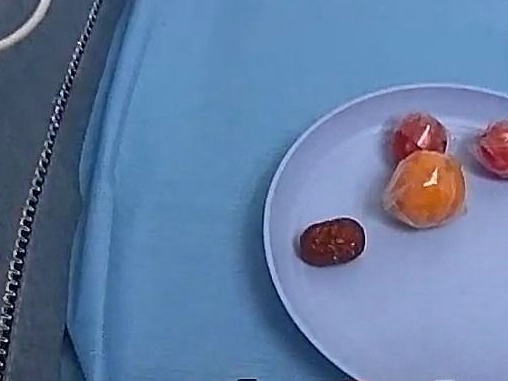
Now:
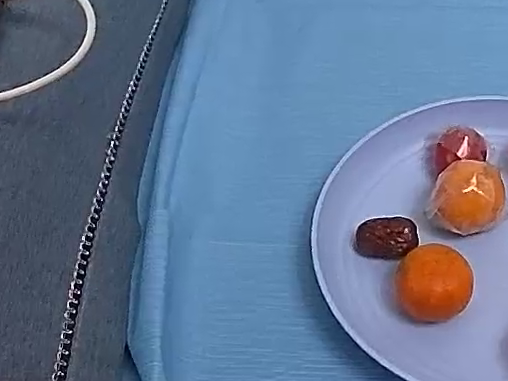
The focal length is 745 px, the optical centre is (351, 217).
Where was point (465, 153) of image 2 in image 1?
[426, 143]
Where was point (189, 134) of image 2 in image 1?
[136, 101]
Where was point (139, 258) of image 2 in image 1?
[80, 235]
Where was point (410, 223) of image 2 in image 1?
[361, 220]
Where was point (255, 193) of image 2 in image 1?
[203, 169]
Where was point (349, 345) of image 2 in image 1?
[297, 339]
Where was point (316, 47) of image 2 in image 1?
[272, 15]
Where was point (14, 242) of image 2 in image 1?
out of view
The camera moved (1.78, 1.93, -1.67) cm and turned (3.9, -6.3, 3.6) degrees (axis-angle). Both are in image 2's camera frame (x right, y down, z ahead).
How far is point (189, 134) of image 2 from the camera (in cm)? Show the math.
Match in image 1: (136, 101)
Lens distortion: too large to triangulate
Estimated depth ~ 45.2 cm
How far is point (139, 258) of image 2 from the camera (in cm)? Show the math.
Match in image 1: (80, 235)
Lens distortion: too large to triangulate
Estimated depth ~ 38.7 cm
